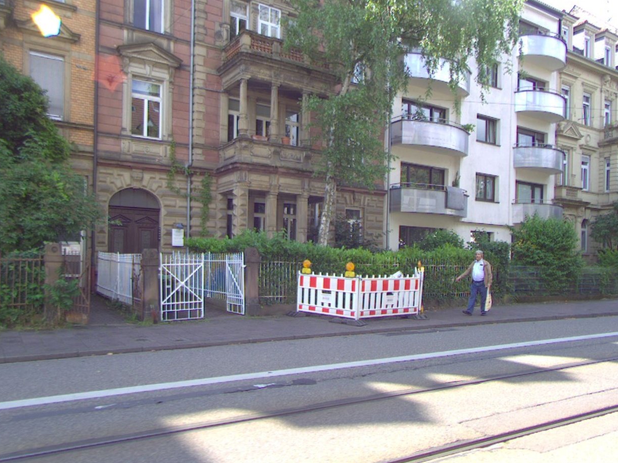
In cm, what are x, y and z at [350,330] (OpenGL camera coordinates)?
(84, -198, -1028)

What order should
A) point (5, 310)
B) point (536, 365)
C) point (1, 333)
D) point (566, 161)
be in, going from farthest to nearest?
point (566, 161), point (5, 310), point (1, 333), point (536, 365)

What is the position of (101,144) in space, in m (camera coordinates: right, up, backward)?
(-6.75, 2.73, -15.74)

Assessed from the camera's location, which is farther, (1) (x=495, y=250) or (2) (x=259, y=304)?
(1) (x=495, y=250)

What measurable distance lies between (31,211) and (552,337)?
1136 centimetres

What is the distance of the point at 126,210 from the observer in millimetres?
16449

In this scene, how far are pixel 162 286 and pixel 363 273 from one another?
19.4ft

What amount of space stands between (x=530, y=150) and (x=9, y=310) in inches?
1023

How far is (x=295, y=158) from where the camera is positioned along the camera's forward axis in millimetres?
17820

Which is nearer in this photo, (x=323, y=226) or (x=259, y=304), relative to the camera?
(x=259, y=304)

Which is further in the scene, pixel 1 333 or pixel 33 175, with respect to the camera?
pixel 33 175

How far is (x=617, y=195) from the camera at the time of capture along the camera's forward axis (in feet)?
109

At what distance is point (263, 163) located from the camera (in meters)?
16.8

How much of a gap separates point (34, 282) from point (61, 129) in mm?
7485

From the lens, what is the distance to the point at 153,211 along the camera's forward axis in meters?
17.0

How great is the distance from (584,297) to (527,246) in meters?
3.11

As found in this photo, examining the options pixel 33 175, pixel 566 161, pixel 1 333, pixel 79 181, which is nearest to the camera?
pixel 1 333

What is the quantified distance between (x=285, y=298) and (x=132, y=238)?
6.83 m

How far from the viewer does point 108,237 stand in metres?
16.0

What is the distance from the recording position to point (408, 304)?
41.8ft

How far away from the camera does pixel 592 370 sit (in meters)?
7.06

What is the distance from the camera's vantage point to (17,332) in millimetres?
8088

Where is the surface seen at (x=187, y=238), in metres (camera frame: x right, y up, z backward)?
(-3.87, -0.22, -15.45)
